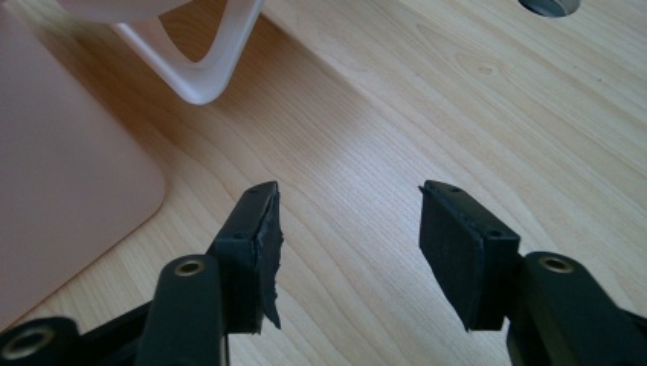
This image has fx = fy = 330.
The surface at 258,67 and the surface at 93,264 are 162 millimetres apart.
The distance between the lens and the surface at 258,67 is 238 millimetres.
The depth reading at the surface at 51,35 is 255 millimetres.
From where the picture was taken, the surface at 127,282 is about 180 millimetres away.
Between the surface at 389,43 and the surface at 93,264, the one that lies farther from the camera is the surface at 389,43.
